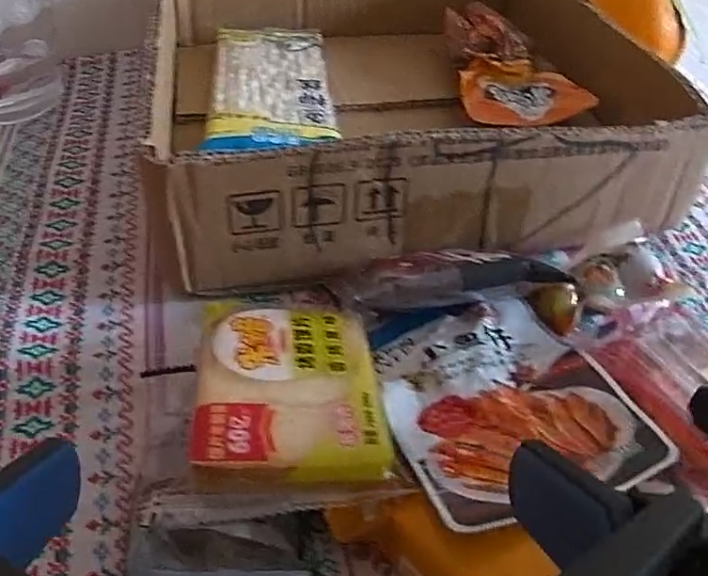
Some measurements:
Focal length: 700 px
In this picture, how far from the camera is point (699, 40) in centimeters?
57.3 cm

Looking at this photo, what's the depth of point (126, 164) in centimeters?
36.7 cm

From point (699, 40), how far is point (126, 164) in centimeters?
52.1 cm

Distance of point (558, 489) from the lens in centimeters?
11.1 cm

